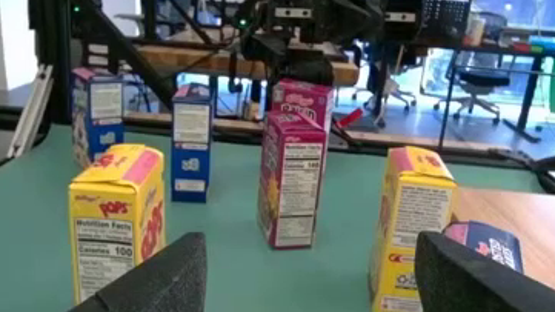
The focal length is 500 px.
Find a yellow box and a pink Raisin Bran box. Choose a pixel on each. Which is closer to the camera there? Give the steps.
Yellow box: at (418, 182), depth ≈ 35.3 cm
Pink Raisin Bran box: at (295, 137), depth ≈ 44.7 cm
Depths: 35.3 < 44.7
Closer to the camera: yellow box
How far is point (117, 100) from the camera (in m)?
0.615
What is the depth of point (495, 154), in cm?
78.7
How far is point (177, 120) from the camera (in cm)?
54.1
